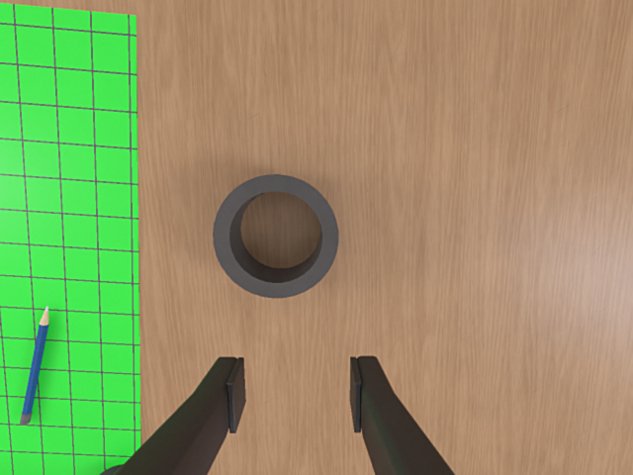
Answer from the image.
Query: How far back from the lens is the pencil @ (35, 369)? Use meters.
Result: Somewhere near 0.331 m.
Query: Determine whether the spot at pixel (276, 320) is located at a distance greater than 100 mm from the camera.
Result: yes
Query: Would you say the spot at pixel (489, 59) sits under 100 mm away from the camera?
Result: no
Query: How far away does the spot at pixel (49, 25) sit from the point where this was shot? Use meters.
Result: I'd say 0.289 m.
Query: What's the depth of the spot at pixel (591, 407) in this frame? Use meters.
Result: Depth: 0.364 m.
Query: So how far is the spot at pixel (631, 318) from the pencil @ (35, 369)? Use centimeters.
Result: I get 60.1 cm.
